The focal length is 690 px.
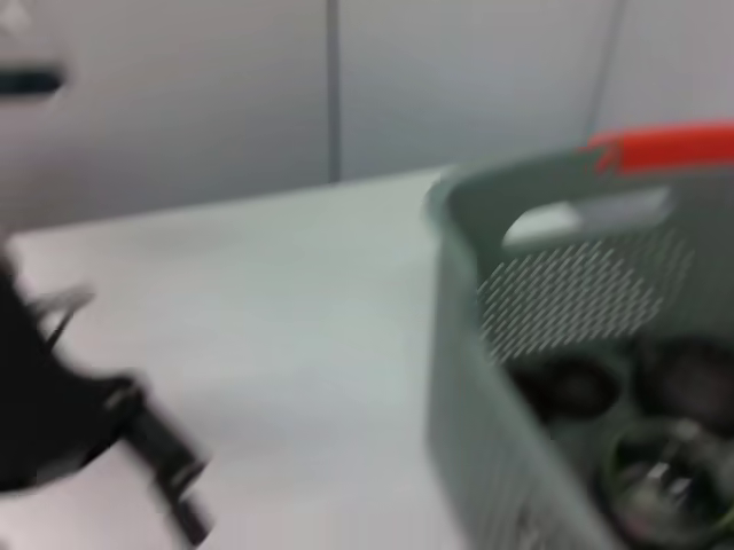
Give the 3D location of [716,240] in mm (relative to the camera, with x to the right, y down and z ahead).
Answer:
(227, -26, 465)

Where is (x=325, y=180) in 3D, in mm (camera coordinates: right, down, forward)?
(-55, -113, 790)

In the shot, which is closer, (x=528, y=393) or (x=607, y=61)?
(x=528, y=393)

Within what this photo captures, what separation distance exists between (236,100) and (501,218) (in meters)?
0.395

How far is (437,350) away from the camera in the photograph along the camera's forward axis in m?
0.353

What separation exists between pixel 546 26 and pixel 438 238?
0.538 metres

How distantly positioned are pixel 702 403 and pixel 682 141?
16.9cm

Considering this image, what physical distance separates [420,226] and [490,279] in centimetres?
23.3

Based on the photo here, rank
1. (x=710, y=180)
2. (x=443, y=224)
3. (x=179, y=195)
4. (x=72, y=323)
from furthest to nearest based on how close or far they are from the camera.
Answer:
(x=179, y=195) > (x=72, y=323) > (x=710, y=180) > (x=443, y=224)

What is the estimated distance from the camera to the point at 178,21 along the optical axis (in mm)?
624

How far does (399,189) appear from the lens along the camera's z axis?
0.691 metres

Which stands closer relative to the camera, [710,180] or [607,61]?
[710,180]

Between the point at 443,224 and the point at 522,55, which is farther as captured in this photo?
the point at 522,55

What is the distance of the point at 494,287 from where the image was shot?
1.401 ft

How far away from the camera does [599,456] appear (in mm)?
461

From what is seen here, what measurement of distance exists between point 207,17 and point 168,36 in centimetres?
3.9

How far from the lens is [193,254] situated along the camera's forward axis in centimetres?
59.4

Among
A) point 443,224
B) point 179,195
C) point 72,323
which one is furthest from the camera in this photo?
point 179,195

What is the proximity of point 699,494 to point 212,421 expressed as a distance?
314 mm

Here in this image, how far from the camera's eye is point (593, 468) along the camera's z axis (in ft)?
1.493

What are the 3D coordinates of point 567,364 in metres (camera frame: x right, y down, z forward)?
(0.138, 0.061, 0.499)

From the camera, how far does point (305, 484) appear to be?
432 millimetres

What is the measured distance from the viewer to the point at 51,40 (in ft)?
1.947
